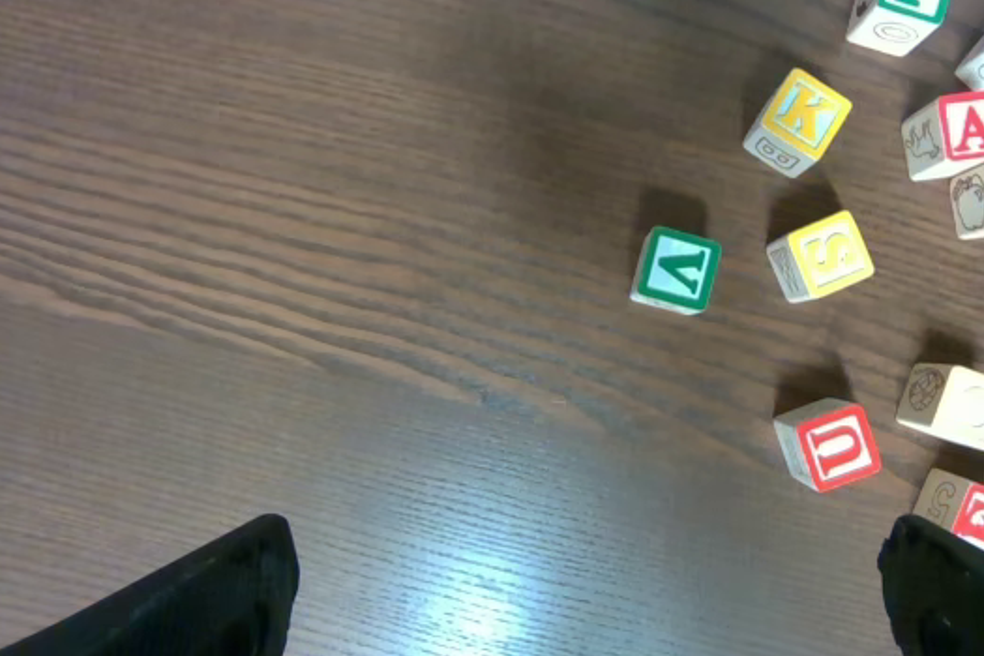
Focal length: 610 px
Query: Test: the yellow block at pixel (806, 113) width greater than 5 centimetres? Return a boolean.
Result: false
